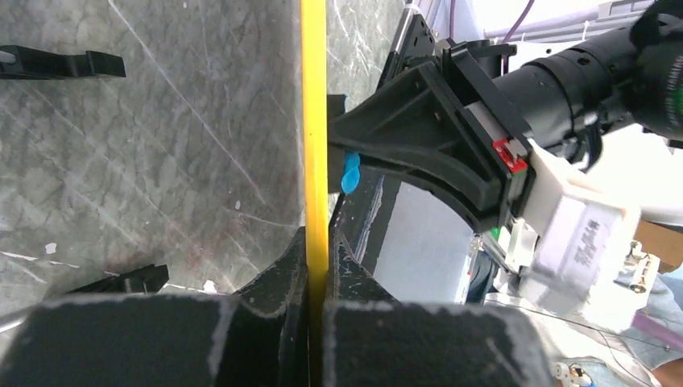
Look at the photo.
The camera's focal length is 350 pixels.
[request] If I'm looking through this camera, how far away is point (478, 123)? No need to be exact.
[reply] 0.18 m.
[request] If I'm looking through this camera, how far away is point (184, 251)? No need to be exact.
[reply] 0.30 m.
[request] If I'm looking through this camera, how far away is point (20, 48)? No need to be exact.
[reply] 0.18 m.
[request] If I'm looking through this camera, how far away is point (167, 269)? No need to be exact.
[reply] 0.29 m.
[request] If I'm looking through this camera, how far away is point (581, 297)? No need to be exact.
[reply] 0.13 m.
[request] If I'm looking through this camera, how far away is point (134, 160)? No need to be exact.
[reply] 0.26 m.
